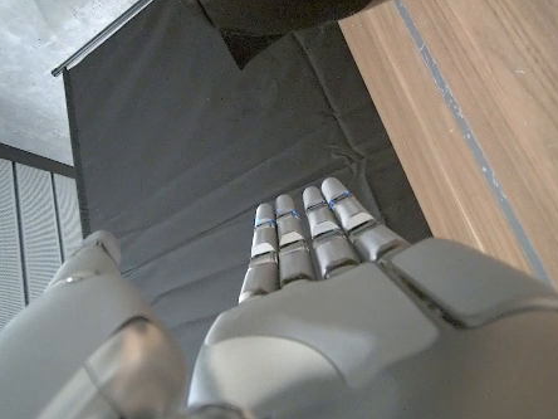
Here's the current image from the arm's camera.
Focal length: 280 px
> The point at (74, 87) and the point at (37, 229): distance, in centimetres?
About 80.8cm
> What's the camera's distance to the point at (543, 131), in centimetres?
About 23.3cm
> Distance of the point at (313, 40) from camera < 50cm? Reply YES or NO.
NO
